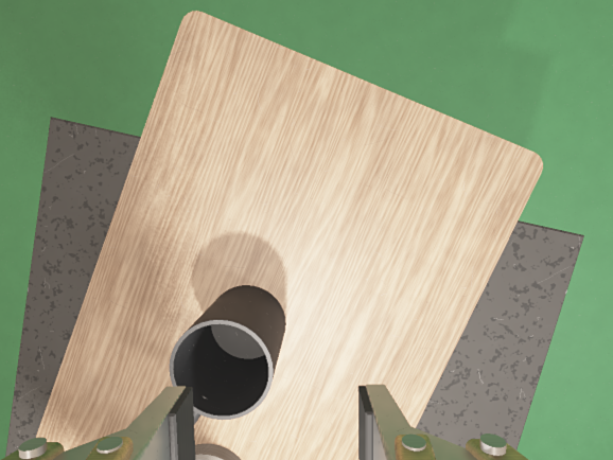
Calculate the distance from the mug located at column 230, row 353 to pixel column 249, row 118. I need it in centimeters. A rough figure will do.
23 cm
Need the farther of pixel column 589, row 71 and the mug located at column 230, row 353 from the camera.
Pixel column 589, row 71
How much further away from here is pixel column 552, row 19 than pixel column 563, row 239 in centimeters? A rough figure will do.
79 cm
Estimate depth: pixel column 141, row 271. I need it in centimeters. A rough figure will do.
39 cm
For this image, determine the depth of pixel column 249, row 118. I need it in centimeters. A rough figure will do.
37 cm
